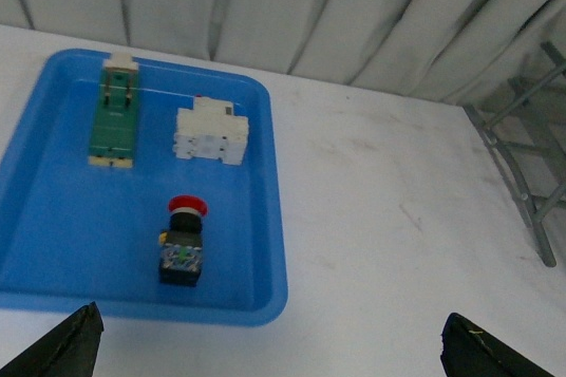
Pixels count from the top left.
fingers to the blue tray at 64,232 how far
Answer in inches. Leave out the unit. 12.6
If I wanted my jaws lined up with the white blocky component at 210,132, how far would I slide sideways in inches? Leave out the unit. Use signs: + is left. 1.0
Would the gripper still be short of the white blocky component at 210,132 after advancing 30 inches in the direction it points? Return a boolean. false
